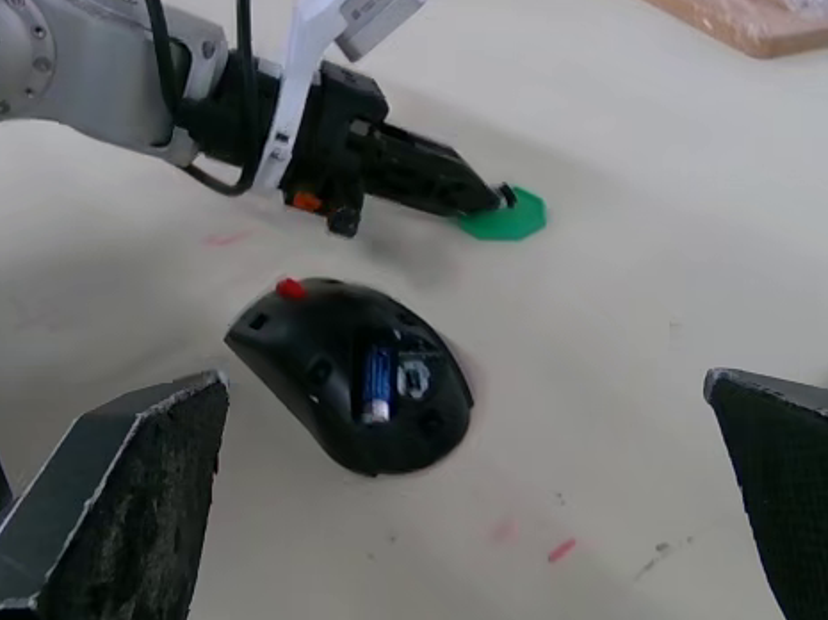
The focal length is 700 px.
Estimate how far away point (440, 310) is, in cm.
30.6
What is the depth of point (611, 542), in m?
0.221
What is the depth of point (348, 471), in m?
0.252
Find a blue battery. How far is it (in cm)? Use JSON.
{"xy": [378, 358], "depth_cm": 24.5}
